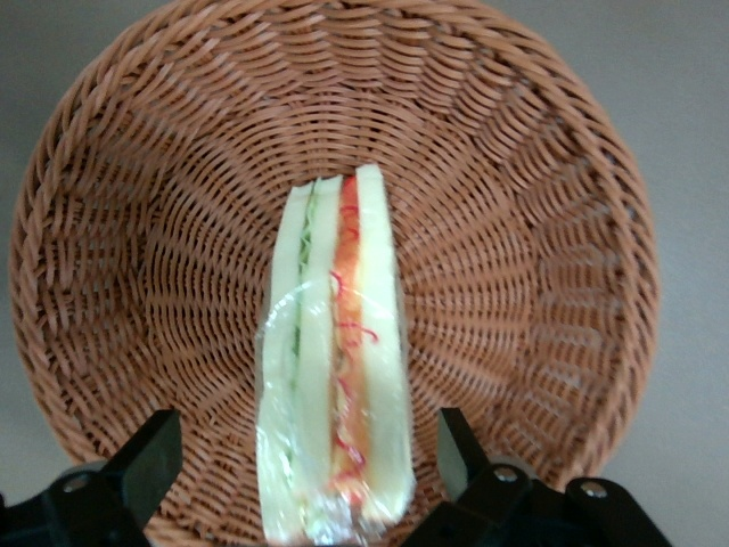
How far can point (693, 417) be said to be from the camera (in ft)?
0.853

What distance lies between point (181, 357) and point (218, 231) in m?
0.075

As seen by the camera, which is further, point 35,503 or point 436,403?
point 436,403

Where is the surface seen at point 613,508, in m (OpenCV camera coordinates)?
(0.053, 0.050, 0.095)

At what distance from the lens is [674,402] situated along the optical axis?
259 millimetres

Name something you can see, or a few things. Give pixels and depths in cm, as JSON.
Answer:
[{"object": "sandwich", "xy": [336, 365], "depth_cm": 16.7}]

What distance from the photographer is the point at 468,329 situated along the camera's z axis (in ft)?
0.798

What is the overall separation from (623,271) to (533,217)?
0.163ft

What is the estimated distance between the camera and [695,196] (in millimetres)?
239

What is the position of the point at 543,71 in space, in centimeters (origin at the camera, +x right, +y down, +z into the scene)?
(7.3, -8.6, 18.2)

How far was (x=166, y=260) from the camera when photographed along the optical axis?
238 mm

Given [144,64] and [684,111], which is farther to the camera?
[684,111]

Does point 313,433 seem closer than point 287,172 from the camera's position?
Yes

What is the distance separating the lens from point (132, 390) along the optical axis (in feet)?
0.776

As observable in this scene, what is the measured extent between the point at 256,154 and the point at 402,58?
3.42 inches

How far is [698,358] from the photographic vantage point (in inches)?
10.01

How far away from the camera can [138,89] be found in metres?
0.190

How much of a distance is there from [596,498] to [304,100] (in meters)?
0.202
